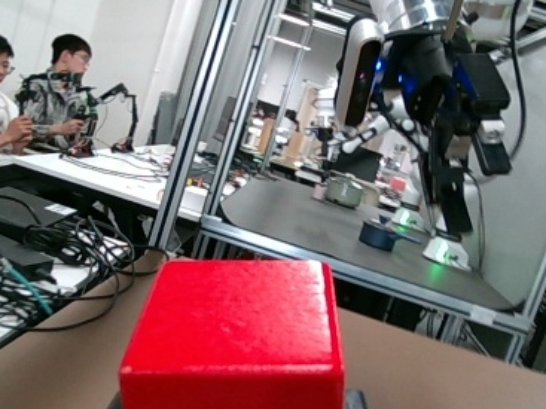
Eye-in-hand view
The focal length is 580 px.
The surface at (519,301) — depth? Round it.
2.09 m
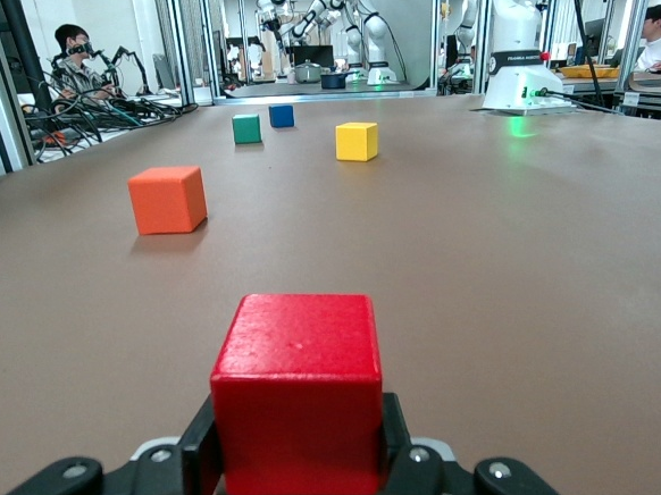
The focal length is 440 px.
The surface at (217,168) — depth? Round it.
0.63 m
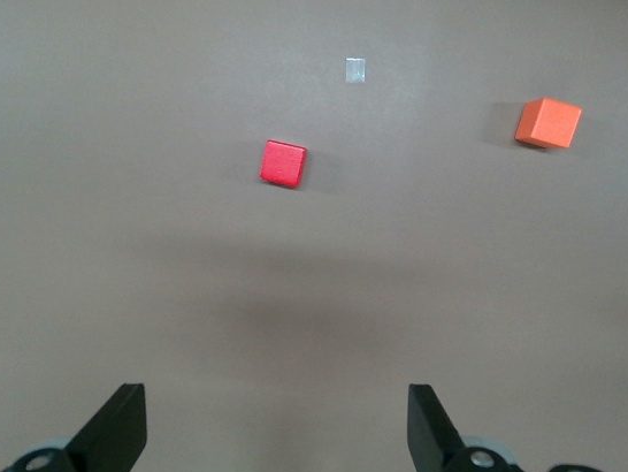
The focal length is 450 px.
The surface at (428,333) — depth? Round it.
0.63 m
